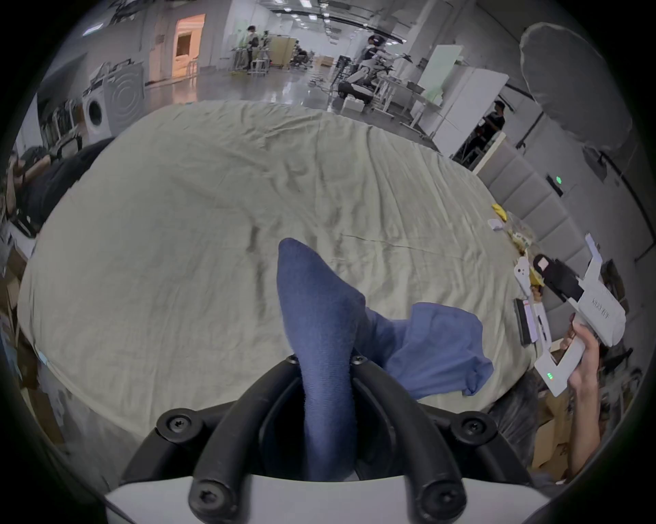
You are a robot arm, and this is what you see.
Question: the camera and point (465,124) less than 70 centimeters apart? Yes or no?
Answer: no

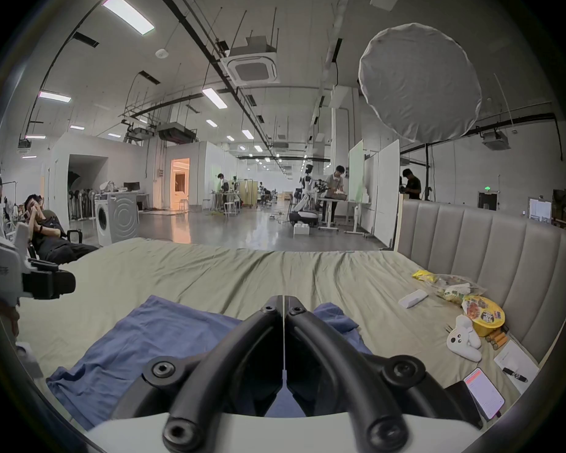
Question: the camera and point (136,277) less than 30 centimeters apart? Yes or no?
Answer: no

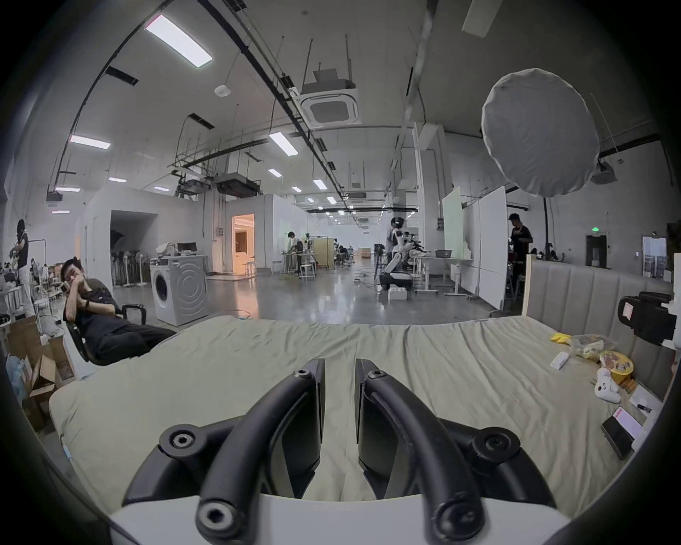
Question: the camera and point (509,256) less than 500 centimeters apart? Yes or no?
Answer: yes

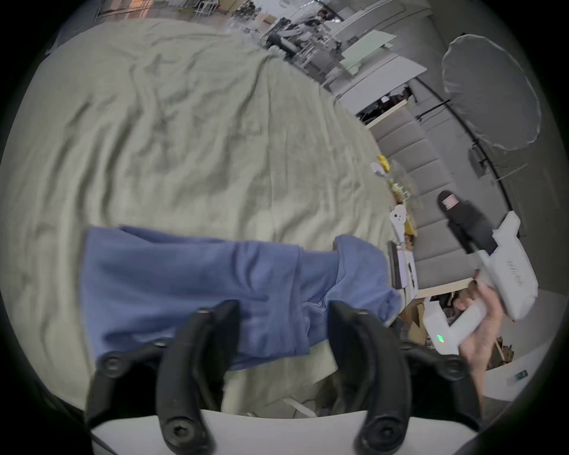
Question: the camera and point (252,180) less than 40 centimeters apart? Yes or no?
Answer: yes

